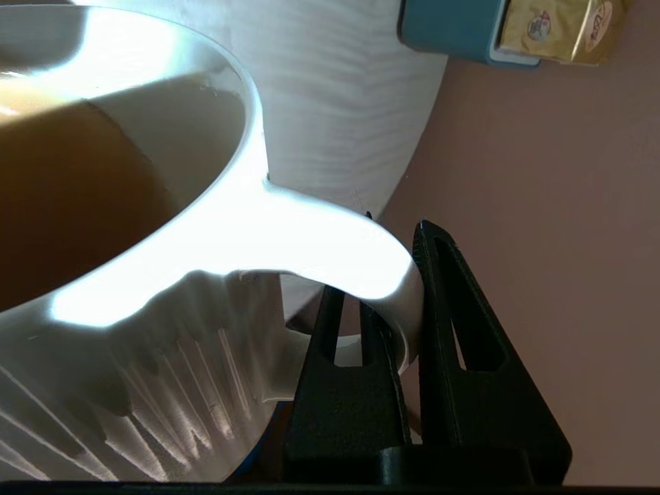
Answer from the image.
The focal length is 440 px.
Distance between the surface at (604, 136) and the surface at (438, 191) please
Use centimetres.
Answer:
18.8
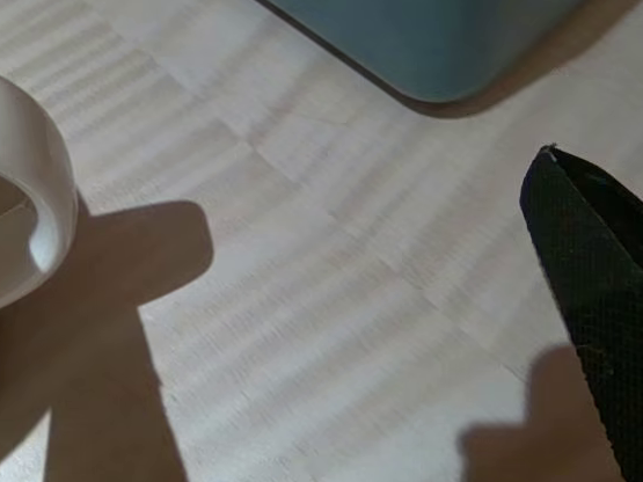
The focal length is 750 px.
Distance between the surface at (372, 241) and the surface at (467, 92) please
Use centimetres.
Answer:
3.8
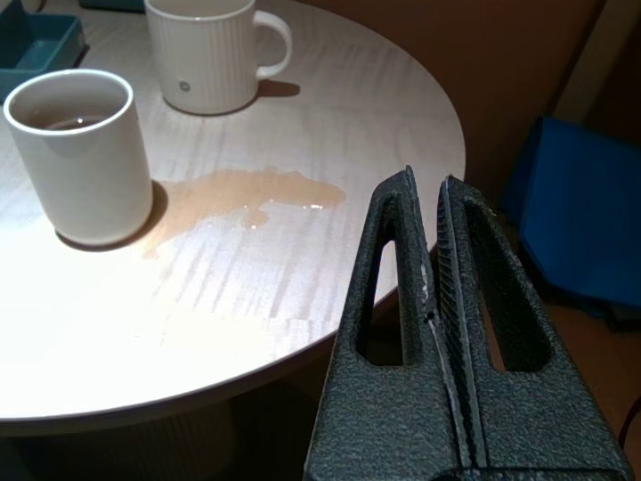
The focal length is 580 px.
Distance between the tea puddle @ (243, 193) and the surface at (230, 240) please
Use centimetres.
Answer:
5.1
